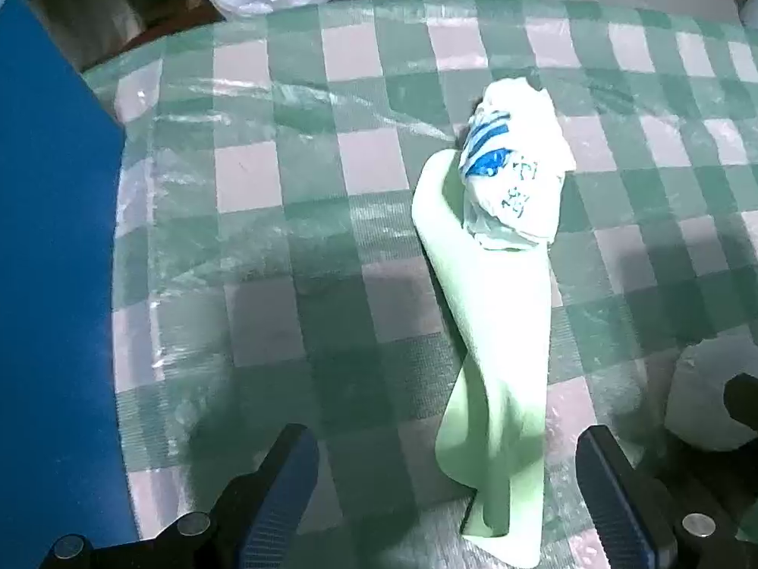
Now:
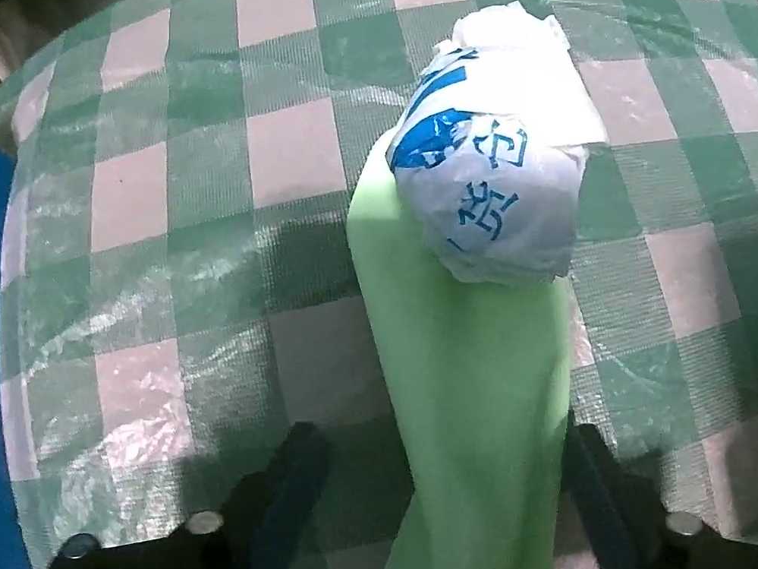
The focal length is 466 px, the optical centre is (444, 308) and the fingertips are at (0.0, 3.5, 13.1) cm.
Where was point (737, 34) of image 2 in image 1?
[665, 97]
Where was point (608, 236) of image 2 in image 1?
[572, 229]
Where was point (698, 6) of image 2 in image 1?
[639, 77]
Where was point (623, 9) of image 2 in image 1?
[586, 79]
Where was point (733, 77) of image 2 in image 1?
[659, 129]
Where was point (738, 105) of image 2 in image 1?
[661, 148]
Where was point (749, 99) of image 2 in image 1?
[669, 144]
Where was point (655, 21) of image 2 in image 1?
[608, 89]
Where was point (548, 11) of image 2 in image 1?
[539, 82]
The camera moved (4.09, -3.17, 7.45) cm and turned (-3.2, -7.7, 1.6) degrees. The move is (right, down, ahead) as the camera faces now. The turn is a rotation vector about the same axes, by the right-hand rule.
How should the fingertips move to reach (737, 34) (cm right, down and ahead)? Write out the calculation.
Match in image 1: (665, 97)
Lens distortion: too large to triangulate
Depth by eye ≈ 15.3 cm
Right of the camera ≈ 13.3 cm
Down from the camera ≈ -12.4 cm
From the fingertips = (right, down, depth) - fingertips = (13.3, -12.4, 15.3) - (0.0, 3.5, 13.1) = (13.3, -15.9, 2.2) cm
Between the fingers? no
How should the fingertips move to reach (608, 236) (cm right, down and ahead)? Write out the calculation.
Match in image 1: (572, 229)
Lens distortion: small
With the camera's turn undone = (572, 229) rotated by (3.2, 7.7, -1.6) degrees = (642, 193)
Parallax in y = 193 - 236 = -43 px
Pixels from centre = 193 - 308 = -115 px
Depth = (focal length * move down - pixels from centre * move ahead) / parallax = (466 * (-3.17) - (-115) * 7.45) / (-43) = (-1477.22 - (-856.75)) / (-43) = -620.47 / (-43) = 14.4 cm
Right of the camera ≈ 5.4 cm
Down from the camera ≈ -2.4 cm
From the fingertips = (right, down, depth) - fingertips = (5.4, -2.4, 14.4) - (0.0, 3.5, 13.1) = (5.4, -5.9, 1.3) cm
Between the fingers? no
